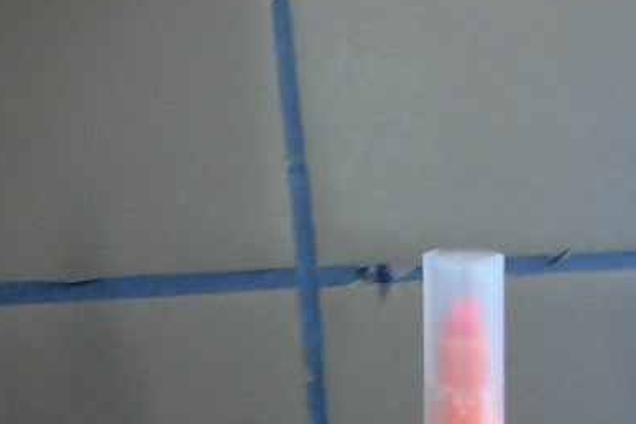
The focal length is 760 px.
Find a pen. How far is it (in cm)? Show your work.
Pixel: (462, 278)
Edge pixels: (424, 404), (502, 404)
Span in pixels = 502 − 424 = 78 px
True span ≈ 1.6 cm
Depth = focal length × true span ÷ span in pixels = 760 × 1.6 ÷ 78 = 15.6 cm
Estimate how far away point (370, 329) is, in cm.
33.2
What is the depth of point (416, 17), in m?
0.412
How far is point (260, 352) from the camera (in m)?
0.317
